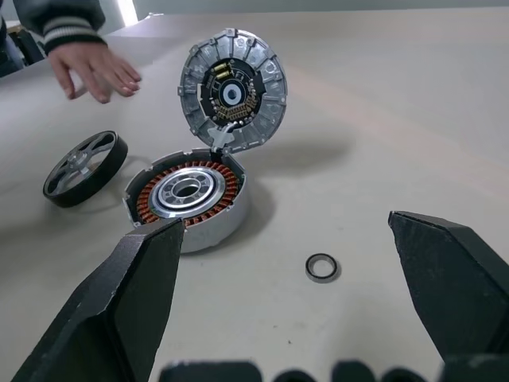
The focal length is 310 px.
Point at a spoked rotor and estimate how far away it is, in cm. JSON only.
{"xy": [86, 167], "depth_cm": 26.7}
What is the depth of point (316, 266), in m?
0.19
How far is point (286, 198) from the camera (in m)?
0.24
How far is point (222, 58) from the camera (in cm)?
23.5
